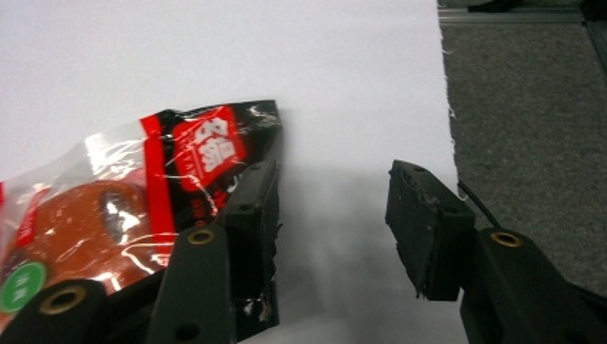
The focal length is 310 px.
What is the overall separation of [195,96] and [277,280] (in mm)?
118

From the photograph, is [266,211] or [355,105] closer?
[266,211]

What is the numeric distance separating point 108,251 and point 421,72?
167 millimetres

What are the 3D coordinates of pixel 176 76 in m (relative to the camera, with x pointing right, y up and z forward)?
(-0.079, 0.060, 0.195)

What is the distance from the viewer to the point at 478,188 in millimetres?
835

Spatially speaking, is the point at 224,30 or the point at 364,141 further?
the point at 224,30

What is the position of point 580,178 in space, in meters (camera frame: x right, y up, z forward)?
(0.731, -0.018, 0.813)

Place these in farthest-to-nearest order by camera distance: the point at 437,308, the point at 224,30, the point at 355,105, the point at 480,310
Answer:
the point at 224,30
the point at 355,105
the point at 437,308
the point at 480,310

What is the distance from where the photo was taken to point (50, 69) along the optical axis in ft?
0.715

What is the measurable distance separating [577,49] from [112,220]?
1.398 meters

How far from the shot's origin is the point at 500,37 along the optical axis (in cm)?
109.1

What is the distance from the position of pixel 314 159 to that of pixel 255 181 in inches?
2.60

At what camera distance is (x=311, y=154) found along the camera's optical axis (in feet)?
0.501

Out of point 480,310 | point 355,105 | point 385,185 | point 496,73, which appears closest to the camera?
point 480,310

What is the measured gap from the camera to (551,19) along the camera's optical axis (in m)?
1.103

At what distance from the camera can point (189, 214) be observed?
0.118 m

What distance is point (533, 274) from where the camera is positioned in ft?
0.187

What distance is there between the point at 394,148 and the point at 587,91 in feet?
3.824

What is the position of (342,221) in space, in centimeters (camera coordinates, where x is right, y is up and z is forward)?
(1.7, -2.1, 13.4)

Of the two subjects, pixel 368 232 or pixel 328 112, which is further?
pixel 328 112

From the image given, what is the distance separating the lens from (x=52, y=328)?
0.159ft

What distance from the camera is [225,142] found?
0.438ft

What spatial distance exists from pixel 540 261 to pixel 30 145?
24.4 centimetres
